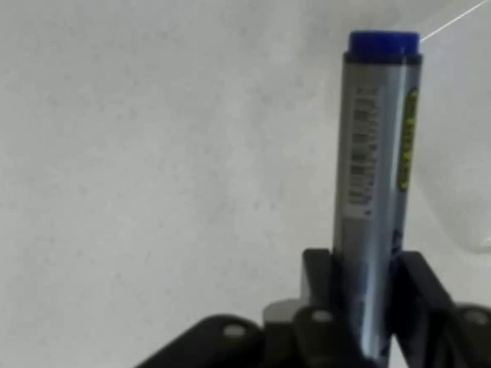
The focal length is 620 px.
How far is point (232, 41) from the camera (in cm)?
30.0
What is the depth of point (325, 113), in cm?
29.8
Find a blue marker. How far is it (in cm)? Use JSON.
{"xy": [377, 137], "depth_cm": 14.5}
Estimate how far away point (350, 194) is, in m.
0.151
